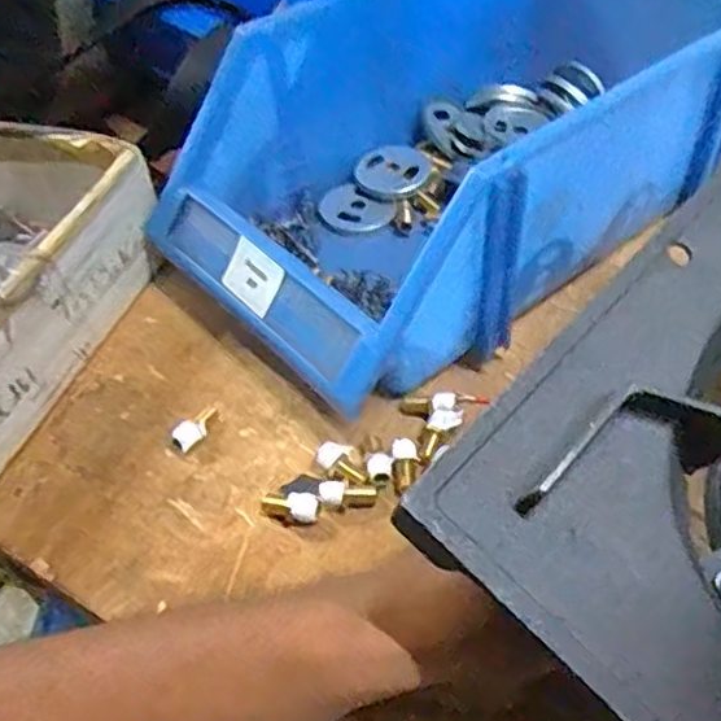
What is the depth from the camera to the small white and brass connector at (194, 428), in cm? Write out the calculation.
Edge pixels: (172, 448), (216, 407)
True size across the line of sight: about 3.1 cm
Size in the image = sqrt((216 - 172)^2 + (448 - 407)^2) = 60 px
Focal length: about 780 px
Distance from the camera = focal length * true size / size in the image = 780 * 3.1 / 60 = 40.3 cm
